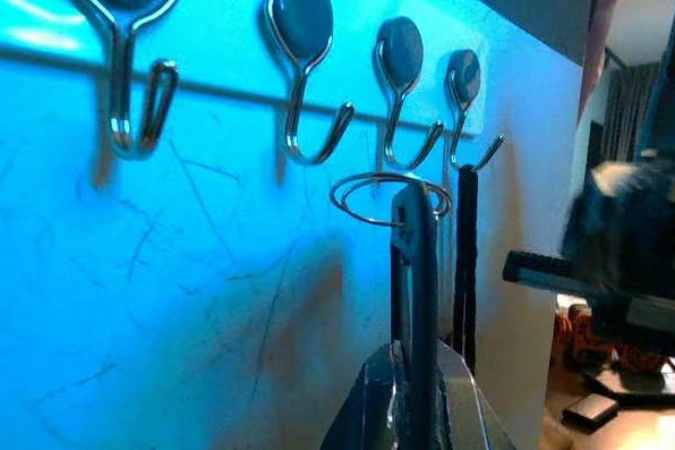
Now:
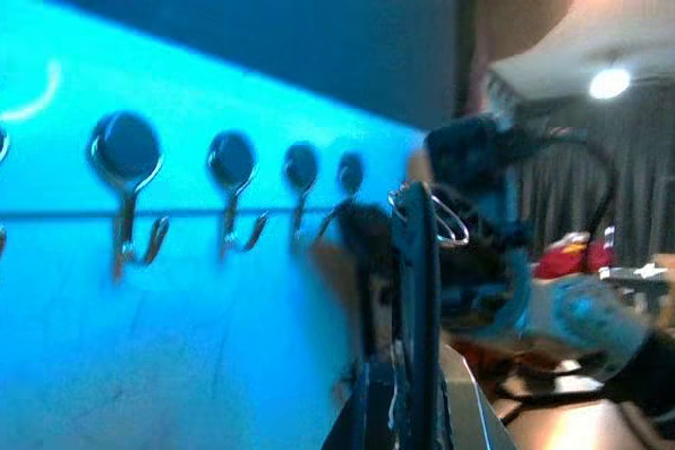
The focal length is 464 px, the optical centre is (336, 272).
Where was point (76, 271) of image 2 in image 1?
[45, 166]
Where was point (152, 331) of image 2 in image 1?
[173, 277]
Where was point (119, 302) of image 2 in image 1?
[120, 225]
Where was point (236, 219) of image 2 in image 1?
[304, 123]
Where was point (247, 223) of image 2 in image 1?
[319, 133]
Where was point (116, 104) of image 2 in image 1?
out of view
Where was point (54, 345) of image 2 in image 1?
[6, 284]
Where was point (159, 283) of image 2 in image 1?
[185, 204]
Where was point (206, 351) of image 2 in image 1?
[255, 313]
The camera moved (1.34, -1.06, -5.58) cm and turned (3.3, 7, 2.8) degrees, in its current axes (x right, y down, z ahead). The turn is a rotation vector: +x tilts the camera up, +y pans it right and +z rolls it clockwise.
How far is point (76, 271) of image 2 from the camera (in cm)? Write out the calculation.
Same point in image 1: (45, 166)
Lens distortion: small
With the camera's turn undone = (45, 166) rotated by (-3.3, -7, -2.8) degrees = (-42, 202)
Shift in x = -42 - 76 = -118 px
Pixels from centre = -42 - 336 = -378 px
Depth = (focal length * move right - pixels from centre * move ahead) / shift = (464 * 1.34 - (-378) * (-5.58)) / (-118) = (621.76 - 2109.24) / (-118) = -1487.48 / (-118) = 12.6 cm
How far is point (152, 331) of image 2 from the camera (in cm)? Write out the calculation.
Same point in image 1: (173, 277)
Lens distortion: small
With the camera's turn undone = (173, 277) rotated by (-3.3, -7, -2.8) degrees = (107, 315)
Shift in x = 107 - 152 = -45 px
Pixels from centre = 107 - 336 = -229 px
Depth = (focal length * move right - pixels from centre * move ahead) / shift = (464 * 1.34 - (-229) * (-5.58)) / (-45) = (621.76 - 1277.82) / (-45) = -656.06 / (-45) = 14.6 cm
